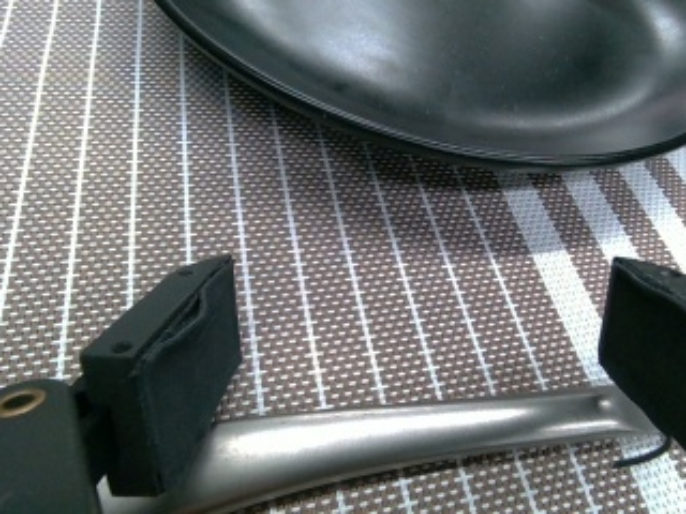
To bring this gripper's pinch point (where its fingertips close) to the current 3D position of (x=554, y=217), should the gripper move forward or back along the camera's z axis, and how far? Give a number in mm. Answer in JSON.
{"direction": "forward", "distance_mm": 21}

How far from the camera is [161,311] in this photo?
0.07m

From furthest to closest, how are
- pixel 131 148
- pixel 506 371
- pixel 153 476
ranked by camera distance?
pixel 131 148, pixel 506 371, pixel 153 476

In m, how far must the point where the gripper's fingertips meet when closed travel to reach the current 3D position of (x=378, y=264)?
0.01

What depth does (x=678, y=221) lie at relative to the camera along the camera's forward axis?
0.450 feet

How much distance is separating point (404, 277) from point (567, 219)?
56mm

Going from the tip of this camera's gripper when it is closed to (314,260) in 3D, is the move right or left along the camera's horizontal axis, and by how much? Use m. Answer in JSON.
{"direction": "left", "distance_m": 0.025}

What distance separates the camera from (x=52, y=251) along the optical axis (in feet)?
0.37

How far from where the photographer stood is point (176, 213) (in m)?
0.12

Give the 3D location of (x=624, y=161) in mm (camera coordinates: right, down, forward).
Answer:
(71, -24, 111)

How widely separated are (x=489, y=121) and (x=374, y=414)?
9.7cm

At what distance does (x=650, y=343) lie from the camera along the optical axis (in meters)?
0.07

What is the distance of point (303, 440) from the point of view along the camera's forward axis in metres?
0.09

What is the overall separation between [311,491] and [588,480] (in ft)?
0.19

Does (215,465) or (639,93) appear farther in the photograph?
(639,93)

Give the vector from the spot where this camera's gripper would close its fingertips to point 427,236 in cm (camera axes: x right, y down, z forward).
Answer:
(0.5, -1.3, 1.2)

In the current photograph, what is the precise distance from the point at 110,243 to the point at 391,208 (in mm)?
71

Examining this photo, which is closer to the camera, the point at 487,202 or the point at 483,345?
the point at 483,345

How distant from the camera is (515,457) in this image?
0.317 feet

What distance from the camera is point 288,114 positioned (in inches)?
5.65

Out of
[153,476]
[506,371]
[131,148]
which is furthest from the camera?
[131,148]

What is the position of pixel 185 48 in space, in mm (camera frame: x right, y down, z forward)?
(-51, -68, 155)

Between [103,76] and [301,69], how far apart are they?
0.06 m

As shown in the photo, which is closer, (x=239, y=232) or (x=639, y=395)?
(x=639, y=395)

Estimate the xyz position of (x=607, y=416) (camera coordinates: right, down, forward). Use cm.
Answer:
(5.8, 3.5, 9.7)

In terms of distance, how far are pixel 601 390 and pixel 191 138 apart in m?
0.12

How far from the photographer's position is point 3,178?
4.81 inches
